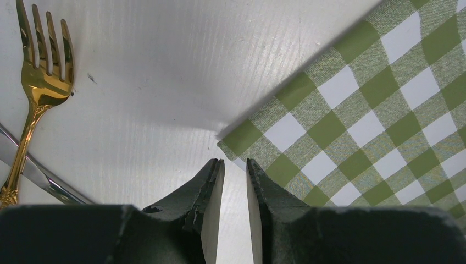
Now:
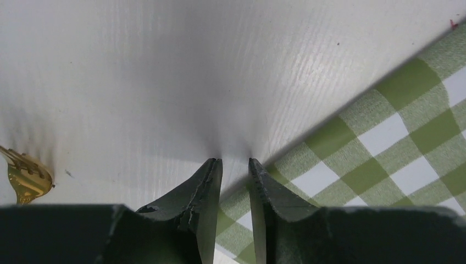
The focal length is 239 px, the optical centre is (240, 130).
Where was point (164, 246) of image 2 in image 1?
on the gripper
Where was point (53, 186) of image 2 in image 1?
[72, 94]
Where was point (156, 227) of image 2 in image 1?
on the gripper
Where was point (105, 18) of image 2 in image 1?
out of view
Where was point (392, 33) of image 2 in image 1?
out of view
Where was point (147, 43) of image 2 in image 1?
out of view
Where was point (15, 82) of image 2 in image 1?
out of view
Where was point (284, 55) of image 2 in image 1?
out of view
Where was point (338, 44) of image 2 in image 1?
out of view
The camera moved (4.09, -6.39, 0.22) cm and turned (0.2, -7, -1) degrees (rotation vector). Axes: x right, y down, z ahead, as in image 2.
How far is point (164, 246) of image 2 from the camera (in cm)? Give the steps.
Same point in image 1: it moves with the camera, so can't triangulate
Depth by eye ~ 4.5 cm
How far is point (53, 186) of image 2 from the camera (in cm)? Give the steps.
Same point in image 1: (72, 94)
Lens distortion: too large to triangulate
Depth by eye ~ 16.1 cm
